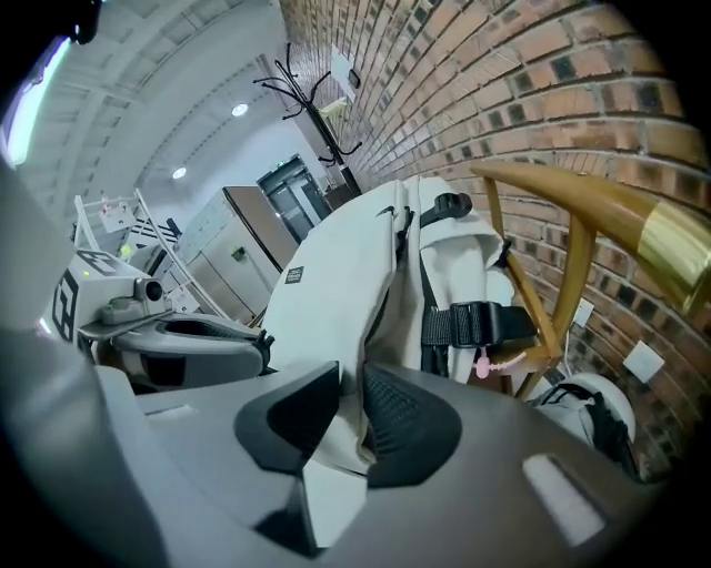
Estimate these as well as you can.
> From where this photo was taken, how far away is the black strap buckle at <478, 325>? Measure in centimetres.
approximately 9.0 cm
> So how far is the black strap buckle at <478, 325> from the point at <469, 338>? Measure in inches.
approximately 0.4 in
